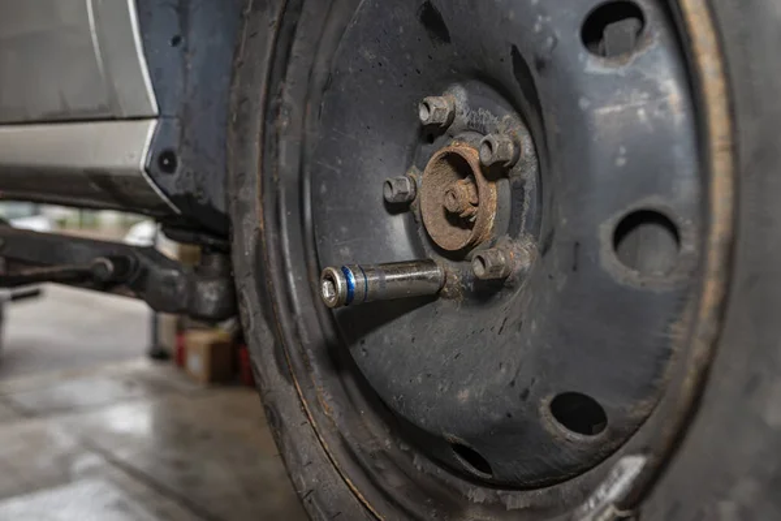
Looking at the picture, what's the actual width of the rusty wheel hub near (457, 198), in centimetres? Format: JSON
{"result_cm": 6.2}
